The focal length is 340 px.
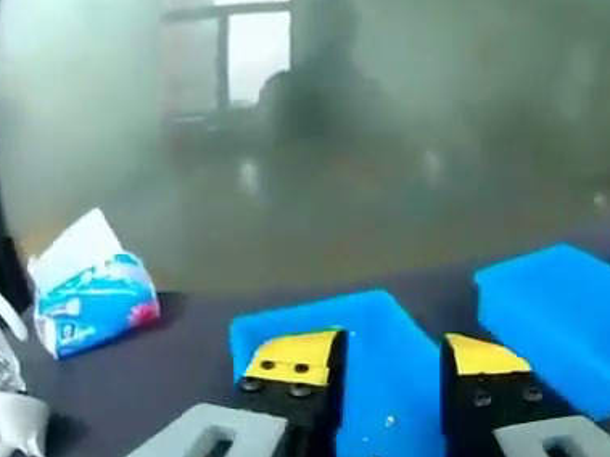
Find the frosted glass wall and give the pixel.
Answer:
(404,58)

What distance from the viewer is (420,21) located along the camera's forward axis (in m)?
0.306

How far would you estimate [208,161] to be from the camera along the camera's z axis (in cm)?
34.6

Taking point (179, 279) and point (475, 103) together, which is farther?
point (179, 279)

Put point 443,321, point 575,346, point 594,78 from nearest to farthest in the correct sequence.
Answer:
1. point 575,346
2. point 443,321
3. point 594,78

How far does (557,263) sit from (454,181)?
16.7 cm

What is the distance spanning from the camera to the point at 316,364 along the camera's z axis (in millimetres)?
91

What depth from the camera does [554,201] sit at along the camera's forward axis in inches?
15.85

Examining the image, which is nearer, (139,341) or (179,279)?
(139,341)

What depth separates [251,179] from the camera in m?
0.357

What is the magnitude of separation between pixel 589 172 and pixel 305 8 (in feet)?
1.576

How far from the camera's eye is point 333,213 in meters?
0.378

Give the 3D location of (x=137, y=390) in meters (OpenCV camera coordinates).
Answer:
(-0.145, 0.131, 0.234)

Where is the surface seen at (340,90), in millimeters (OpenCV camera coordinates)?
(32, -140, 330)

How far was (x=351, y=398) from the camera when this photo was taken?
0.703ft

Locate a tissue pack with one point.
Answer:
[94,296]

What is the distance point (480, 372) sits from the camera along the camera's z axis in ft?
0.256

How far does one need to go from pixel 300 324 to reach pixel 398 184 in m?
0.210

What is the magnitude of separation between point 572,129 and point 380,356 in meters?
0.420
